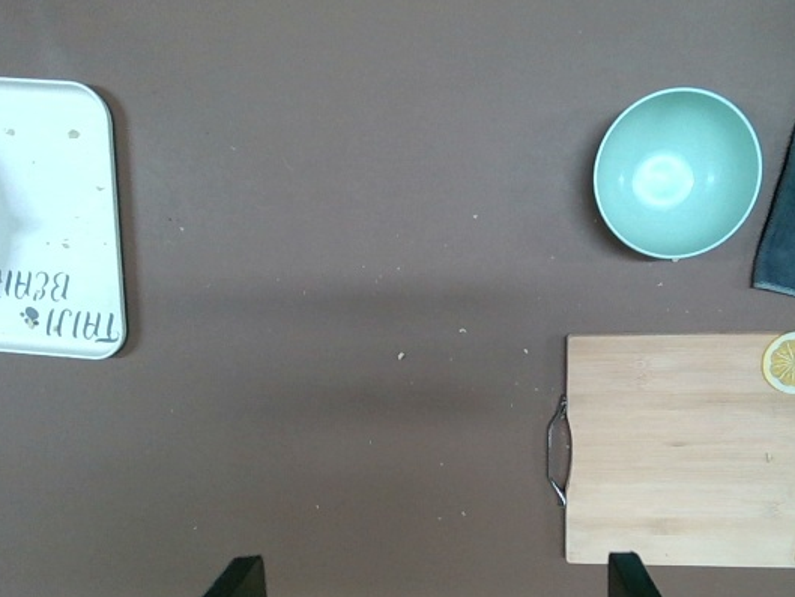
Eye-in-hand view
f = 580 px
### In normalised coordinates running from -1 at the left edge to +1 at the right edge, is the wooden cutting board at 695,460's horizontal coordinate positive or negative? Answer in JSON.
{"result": "positive"}

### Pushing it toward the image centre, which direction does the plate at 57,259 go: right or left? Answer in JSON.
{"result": "right"}

